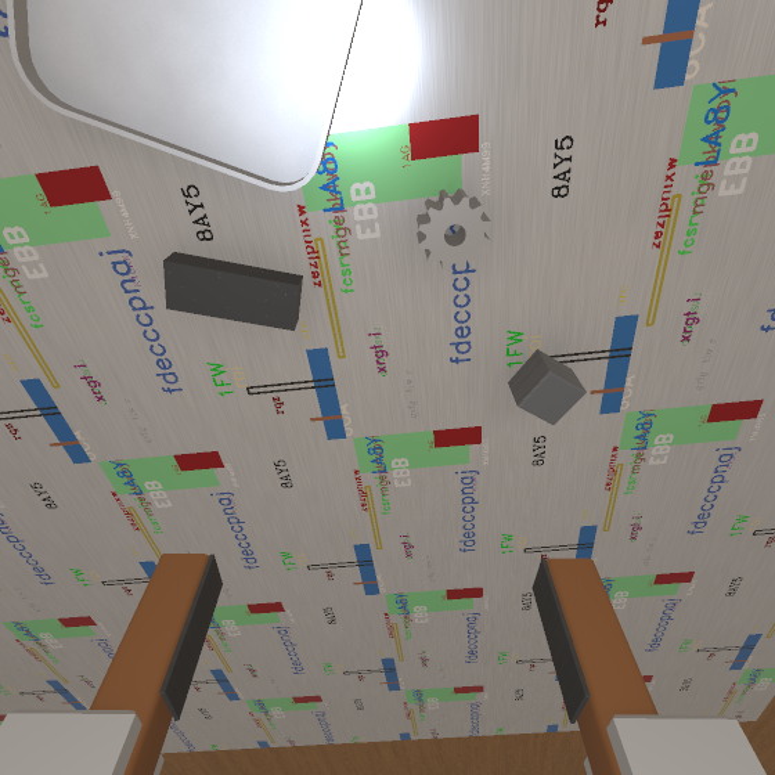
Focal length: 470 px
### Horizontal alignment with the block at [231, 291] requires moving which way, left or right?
Left

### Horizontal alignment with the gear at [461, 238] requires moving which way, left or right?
Right

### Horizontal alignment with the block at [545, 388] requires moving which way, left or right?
Right

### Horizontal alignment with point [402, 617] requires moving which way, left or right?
Right

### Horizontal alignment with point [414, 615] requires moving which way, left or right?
Right

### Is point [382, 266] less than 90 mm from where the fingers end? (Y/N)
N

